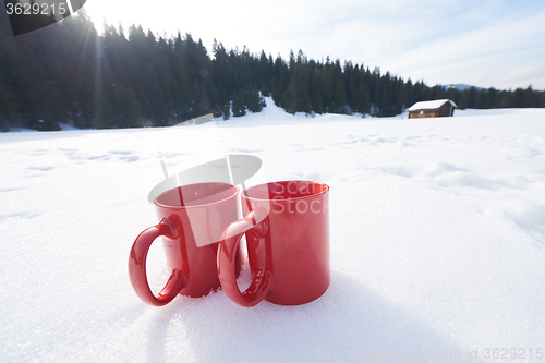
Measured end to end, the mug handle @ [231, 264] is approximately 6.5 cm.
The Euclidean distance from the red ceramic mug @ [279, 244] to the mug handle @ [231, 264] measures 5.2 cm.
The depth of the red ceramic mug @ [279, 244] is 23.3 cm.
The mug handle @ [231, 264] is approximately 3.9 cm in width.
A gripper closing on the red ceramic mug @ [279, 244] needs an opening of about 9.2 cm.
